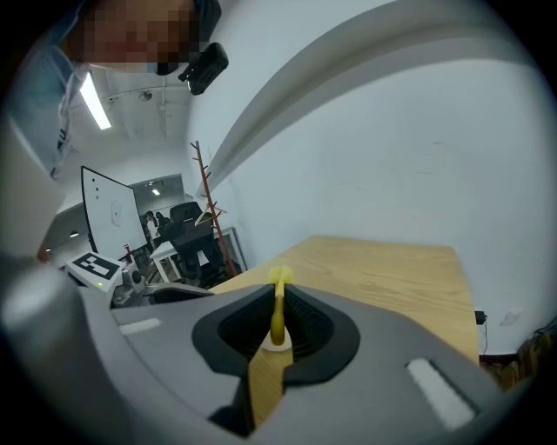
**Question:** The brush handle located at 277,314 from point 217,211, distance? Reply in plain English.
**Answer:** The segment joining the brush handle located at 277,314 and point 217,211 has a length of 53.1 in.

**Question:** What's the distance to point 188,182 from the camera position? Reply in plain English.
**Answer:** The camera is separated from point 188,182 by 106.5 in.

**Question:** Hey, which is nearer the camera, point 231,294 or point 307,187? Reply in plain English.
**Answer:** Weighing point 231,294 against point 307,187 for camera distance, the nearer is point 231,294.

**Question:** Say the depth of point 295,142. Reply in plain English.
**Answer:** Point 295,142 has a depth from the camera of 22.7 in.

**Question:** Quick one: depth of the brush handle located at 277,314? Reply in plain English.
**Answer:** The camera is separated from the brush handle located at 277,314 by 3.5 in.

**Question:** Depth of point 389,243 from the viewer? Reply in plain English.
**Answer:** The estimated depth of point 389,243 from the camera is 15.9 in.

